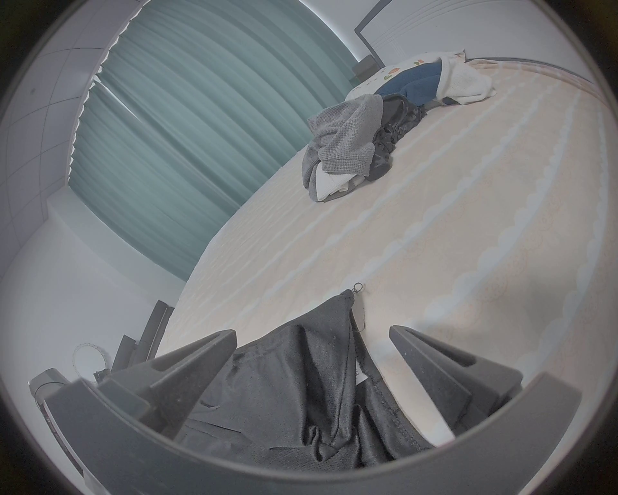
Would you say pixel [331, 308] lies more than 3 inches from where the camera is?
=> Yes
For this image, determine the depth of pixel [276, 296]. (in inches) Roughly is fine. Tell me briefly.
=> Roughly 10 inches.
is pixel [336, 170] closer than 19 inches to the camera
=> Yes
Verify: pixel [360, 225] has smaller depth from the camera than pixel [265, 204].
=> Yes
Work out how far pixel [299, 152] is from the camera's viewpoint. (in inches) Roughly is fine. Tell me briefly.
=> The camera is 41 inches from pixel [299, 152].
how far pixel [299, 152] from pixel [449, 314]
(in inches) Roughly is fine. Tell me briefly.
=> Somewhere around 46 inches.
